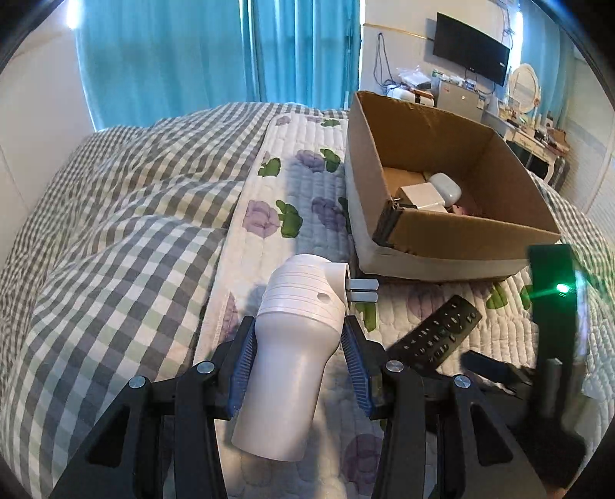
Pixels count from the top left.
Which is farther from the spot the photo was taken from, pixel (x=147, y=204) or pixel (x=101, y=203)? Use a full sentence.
Between pixel (x=147, y=204) and pixel (x=101, y=203), the more distant from the lens is pixel (x=101, y=203).
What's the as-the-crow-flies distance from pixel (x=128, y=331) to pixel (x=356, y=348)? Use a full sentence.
Taking depth into account, pixel (x=128, y=331) and pixel (x=356, y=348) are 10.5 cm apart.
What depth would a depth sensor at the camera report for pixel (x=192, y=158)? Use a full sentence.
The distance between the camera and pixel (x=192, y=158) comes out to 24.7 cm.
